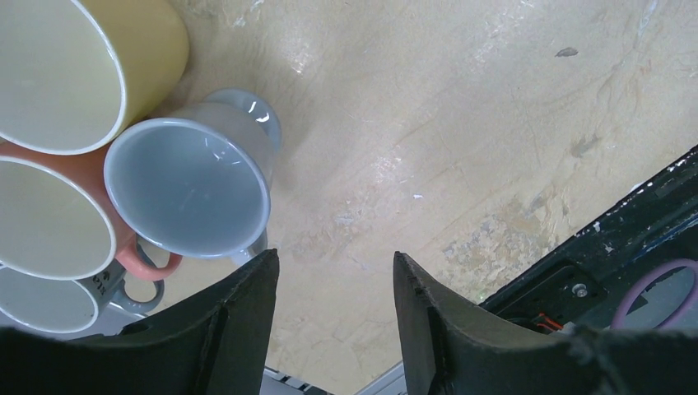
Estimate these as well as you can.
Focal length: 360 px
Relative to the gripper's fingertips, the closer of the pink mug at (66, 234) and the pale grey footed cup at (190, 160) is the pale grey footed cup.
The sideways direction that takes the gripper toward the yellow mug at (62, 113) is left.
